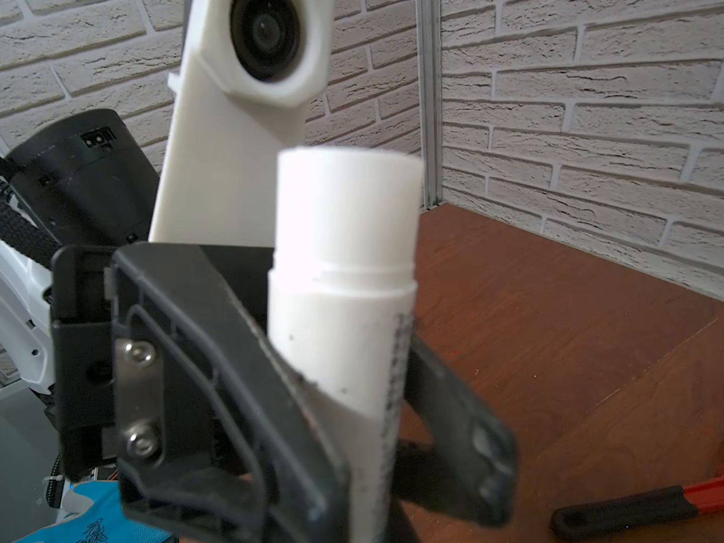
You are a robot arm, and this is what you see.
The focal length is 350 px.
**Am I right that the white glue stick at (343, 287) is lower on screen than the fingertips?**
no

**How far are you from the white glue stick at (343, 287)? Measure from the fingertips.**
0.069 metres

